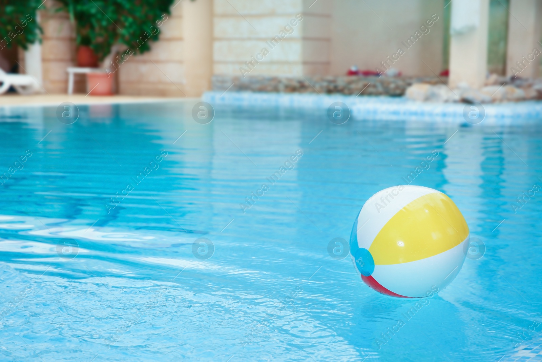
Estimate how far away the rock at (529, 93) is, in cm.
1276.6
